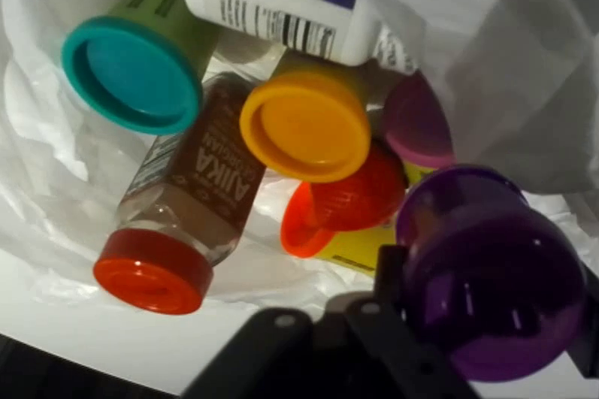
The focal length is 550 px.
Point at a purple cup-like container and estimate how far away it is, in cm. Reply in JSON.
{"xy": [492, 284], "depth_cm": 13.5}
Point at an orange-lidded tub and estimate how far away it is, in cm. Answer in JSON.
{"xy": [307, 125], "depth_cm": 21.0}
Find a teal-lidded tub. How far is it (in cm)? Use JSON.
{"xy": [135, 72], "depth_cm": 20.2}
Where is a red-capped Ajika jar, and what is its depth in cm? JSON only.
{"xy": [186, 193], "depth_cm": 22.0}
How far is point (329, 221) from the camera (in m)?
0.255
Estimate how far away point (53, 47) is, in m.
0.201
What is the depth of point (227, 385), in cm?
9.8
